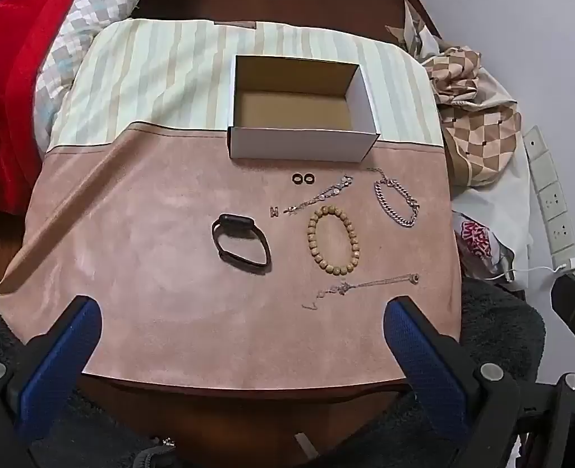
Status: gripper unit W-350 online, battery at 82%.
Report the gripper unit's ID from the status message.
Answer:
W-350
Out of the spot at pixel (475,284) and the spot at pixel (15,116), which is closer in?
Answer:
The spot at pixel (15,116)
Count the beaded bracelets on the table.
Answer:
One
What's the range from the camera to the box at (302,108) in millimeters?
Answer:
470 mm
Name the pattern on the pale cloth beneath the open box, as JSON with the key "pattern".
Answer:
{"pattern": "striped"}
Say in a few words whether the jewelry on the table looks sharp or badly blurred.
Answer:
Fairly sharp
